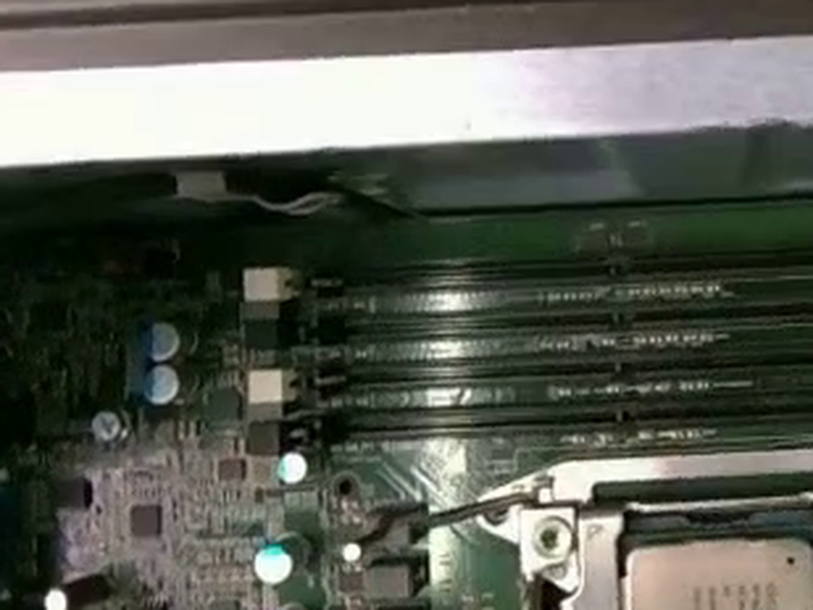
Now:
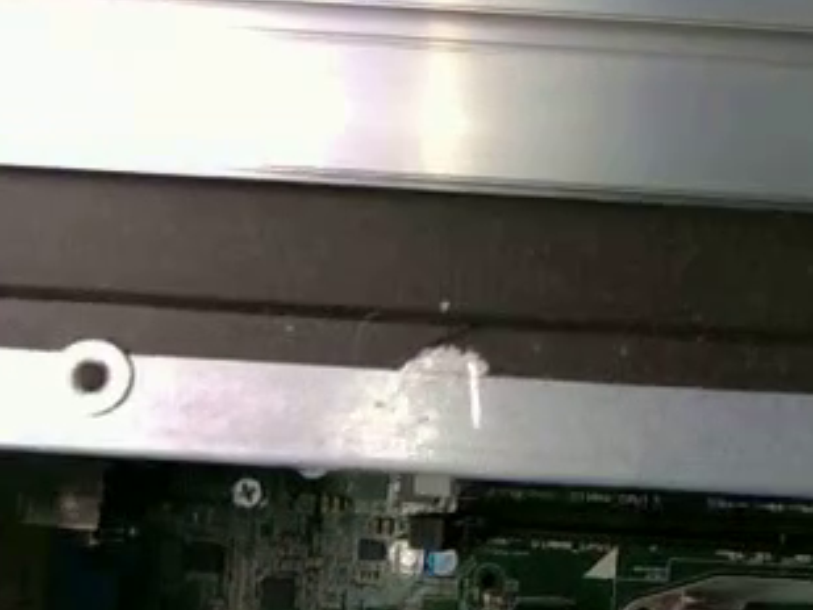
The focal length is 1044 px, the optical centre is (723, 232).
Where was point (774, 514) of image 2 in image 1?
[612, 395]
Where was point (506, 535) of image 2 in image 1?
[356, 440]
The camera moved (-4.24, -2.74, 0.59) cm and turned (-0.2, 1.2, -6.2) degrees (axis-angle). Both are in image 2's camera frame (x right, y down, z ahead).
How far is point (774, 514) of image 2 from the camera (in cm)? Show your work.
Match in image 1: (612, 395)
Lens distortion: small
Corrected for the turn = (612, 395) rotated by (0.2, -1.2, 6.2) degrees = (573, 378)
Parallax in x = 573 - 774 = -201 px
Pixels from centre = 573 - 723 = -150 px
Depth = (focal length * move right - pixels from centre * move ahead) / parallax = (1044 * (-4.24) - (-150) * 0.59) / (-201) = (-4426.56 - (-88.5)) / (-201) = -4338.06 / (-201) = 21.6 cm
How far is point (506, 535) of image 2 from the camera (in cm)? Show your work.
Match in image 1: (356, 440)
Lens distortion: small
Corrected for the turn = (356, 440) rotated by (0.2, -1.2, 6.2) degrees = (311, 396)
Parallax in x = 311 - 506 = -195 px
Pixels from centre = 311 - 723 = -412 px
Depth = (focal length * move right - pixels from centre * move ahead) / parallax = (1044 * (-4.24) - (-412) * 0.59) / (-195) = (-4426.56 - (-243.08)) / (-195) = -4183.48 / (-195) = 21.5 cm
